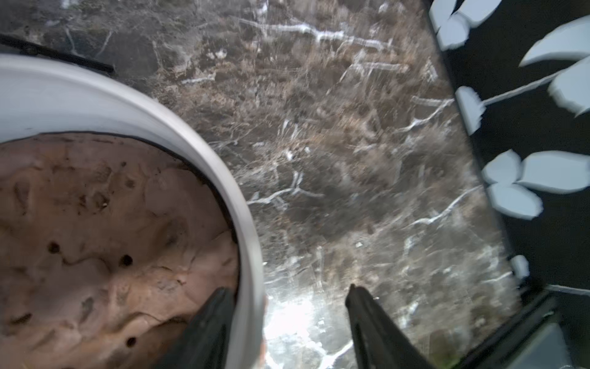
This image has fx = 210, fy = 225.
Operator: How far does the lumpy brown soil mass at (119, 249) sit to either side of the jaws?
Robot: Probably 11.0 cm left.
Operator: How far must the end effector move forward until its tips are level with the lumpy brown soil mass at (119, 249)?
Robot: Looks like 3.8 cm.
